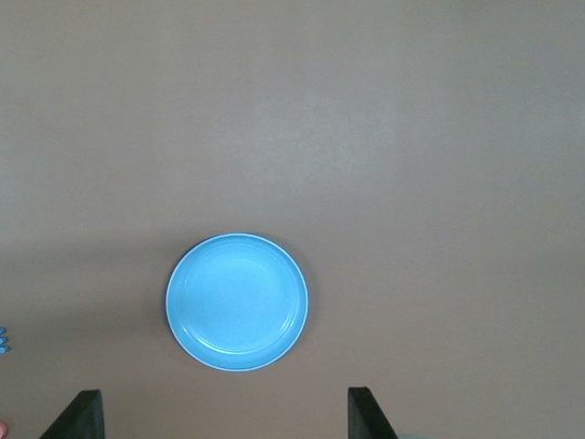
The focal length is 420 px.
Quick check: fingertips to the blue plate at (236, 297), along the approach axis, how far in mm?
approximately 429 millimetres
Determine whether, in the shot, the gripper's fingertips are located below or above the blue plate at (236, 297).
below
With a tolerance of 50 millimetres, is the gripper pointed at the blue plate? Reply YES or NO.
NO
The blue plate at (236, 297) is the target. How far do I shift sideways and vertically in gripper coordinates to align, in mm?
left by 11 millimetres / down by 69 millimetres
